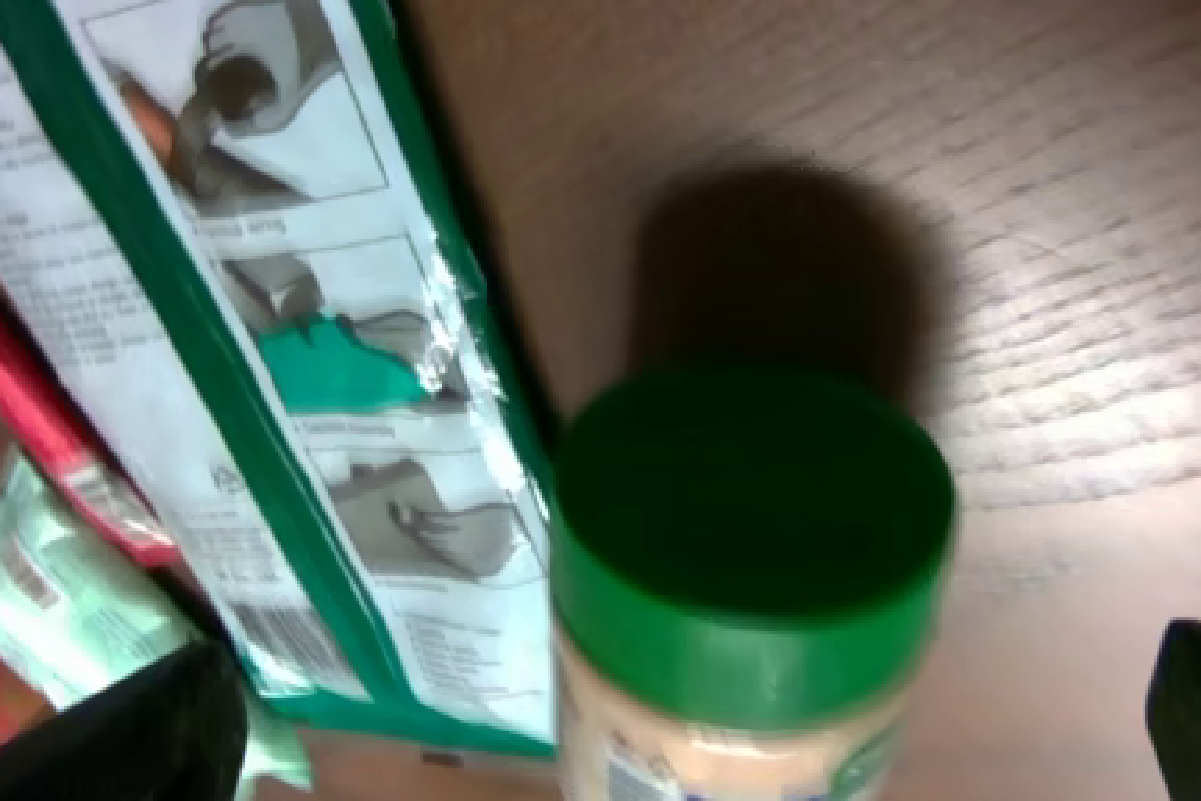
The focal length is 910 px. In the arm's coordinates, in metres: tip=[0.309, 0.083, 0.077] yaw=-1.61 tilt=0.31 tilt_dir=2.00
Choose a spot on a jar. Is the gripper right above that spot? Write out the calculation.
Jar: at (743, 635)
Going straight down, the gripper lands at: (802, 357)
Offset right in the picture ≈ 0.002 m
Offset up in the picture ≈ -0.012 m
Picture right, in the arm's axes = (cos(yaw), sin(yaw)) = (cos(-1.61), sin(-1.61)) = (-0.039, -0.999)
Picture up, in the arm's axes = (-sin(yaw), cos(yaw)) = (0.999, -0.039)
Move = offset right × picture right + offset up × picture up = 0.002 × (-0.039, -0.999) + (-0.012) × (0.999, -0.039) = (-0.012, -0.002) m
Goal = tip + move = (0.309, 0.083) + (-0.012, -0.002) = (0.297, 0.081) m
Length of the move = √((-0.012)² + (-0.002)²) = 0.012 m
Lined up (within 0.02 m)? 0.012 < 0.02, so yes
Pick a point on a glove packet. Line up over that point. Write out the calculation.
Glove packet: at (215, 246)
Going straight down, the gripper lands at: (802, 357)
Offset right in the picture ≈ -0.119 m
Offset up in the picture ≈ 0.006 m
Picture right, in the arm's axes = (cos(yaw), sin(yaw)) = (cos(-1.61), sin(-1.61)) = (-0.039, -0.999)
Picture up, in the arm's axes = (-sin(yaw), cos(yaw)) = (0.999, -0.039)
Move = offset right × picture right + offset up × picture up = -0.119 × (-0.039, -0.999) + 0.006 × (0.999, -0.039) = (0.011, 0.119) m
Goal = tip + move = (0.309, 0.083) + (0.011, 0.119) = (0.320, 0.202) m
Length of the move = √(0.011² + 0.119²) = 0.120 m
Already lined up (within 0.02 m)? 0.120 ≥ 0.02, so no
